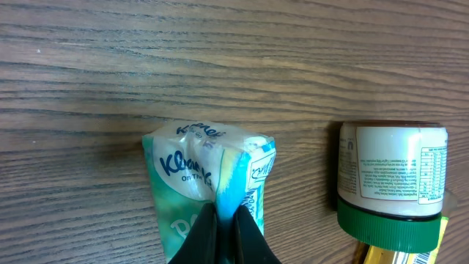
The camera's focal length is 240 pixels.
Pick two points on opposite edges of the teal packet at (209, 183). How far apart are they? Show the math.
Actual size ≈ 5.5 cm
Edges: (153, 195), (268, 172)
Size in pixels = √((268 - 153)² + (195 - 172)²) = 117 px
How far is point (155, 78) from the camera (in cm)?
13.7
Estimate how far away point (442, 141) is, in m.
0.15
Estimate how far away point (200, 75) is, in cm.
14.8
